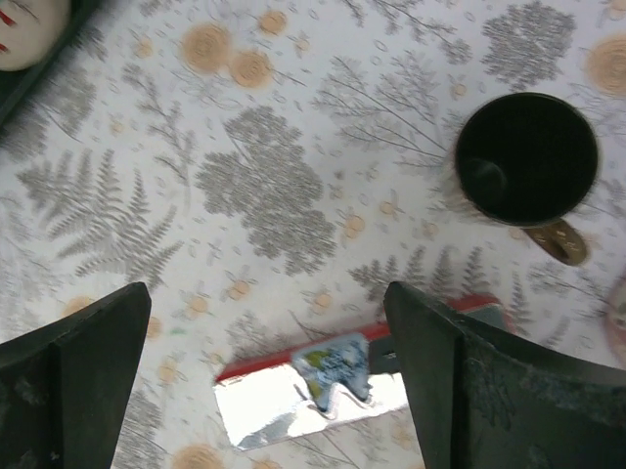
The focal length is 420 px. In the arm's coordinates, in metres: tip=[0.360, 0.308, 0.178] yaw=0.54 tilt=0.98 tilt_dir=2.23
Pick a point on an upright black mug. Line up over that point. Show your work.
Upright black mug: at (525, 156)
Spot straight below the gripper: (309, 284)
Error right in the picture ≈ 0.135 m
Error up in the picture ≈ 0.077 m
Picture right, in the arm's axes = (cos(yaw), sin(yaw)) = (cos(0.54), sin(0.54)) = (0.858, 0.514)
Picture up, in the arm's axes = (-sin(yaw), cos(yaw)) = (-0.514, 0.858)
Move = error right * picture right + error up * picture up = 0.135 * (0.858, 0.514) + 0.077 * (-0.514, 0.858) = (0.076, 0.135) m
Target = tip + move = (0.360, 0.308) + (0.076, 0.135) = (0.436, 0.443) m
Length of the move = sqrt(0.076^2 + 0.135^2) = 0.155 m
Lined up before moving (within 0.02 m)? 0.155 >= 0.02, so no
